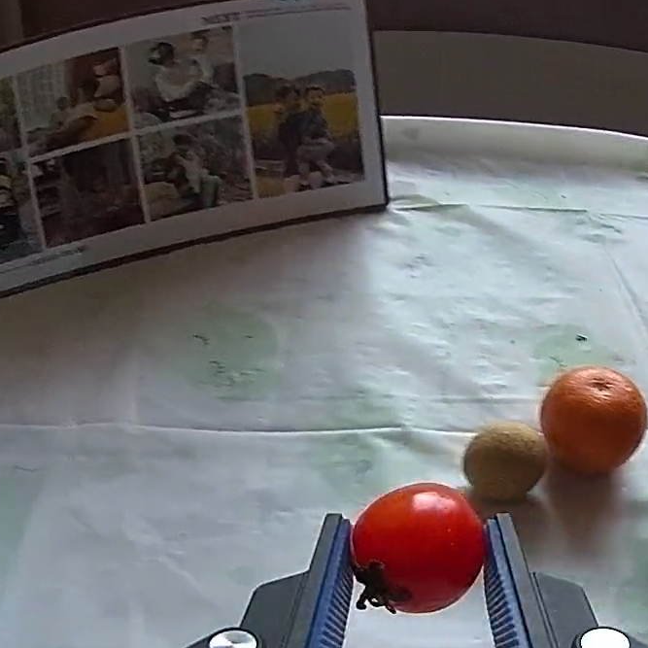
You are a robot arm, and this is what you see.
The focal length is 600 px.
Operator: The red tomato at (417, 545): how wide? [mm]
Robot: 26 mm.
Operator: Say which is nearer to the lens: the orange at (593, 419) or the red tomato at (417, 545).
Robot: The red tomato.
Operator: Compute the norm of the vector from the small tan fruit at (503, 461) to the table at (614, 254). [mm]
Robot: 191 mm.
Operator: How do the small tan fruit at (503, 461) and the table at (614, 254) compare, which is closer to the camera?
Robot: The small tan fruit.
